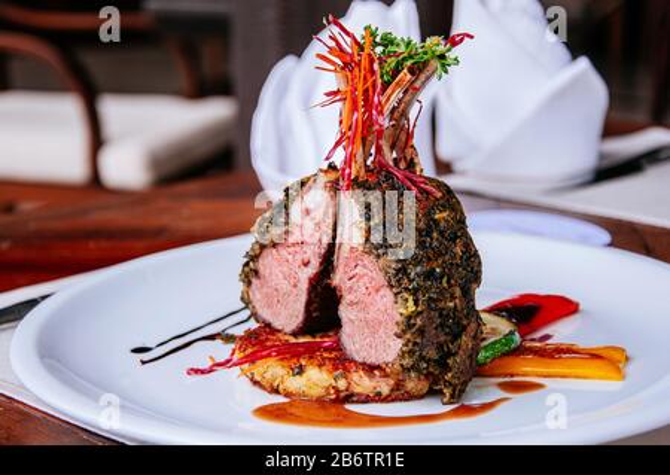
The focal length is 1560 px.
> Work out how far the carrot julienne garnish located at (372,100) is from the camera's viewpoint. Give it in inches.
23.2 inches
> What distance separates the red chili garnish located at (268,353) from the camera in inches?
23.1 inches
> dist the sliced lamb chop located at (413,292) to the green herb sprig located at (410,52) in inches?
3.6 inches
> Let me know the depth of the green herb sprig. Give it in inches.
23.0 inches
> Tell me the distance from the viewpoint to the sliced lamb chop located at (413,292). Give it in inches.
22.3 inches
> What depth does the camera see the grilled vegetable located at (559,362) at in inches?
23.0 inches
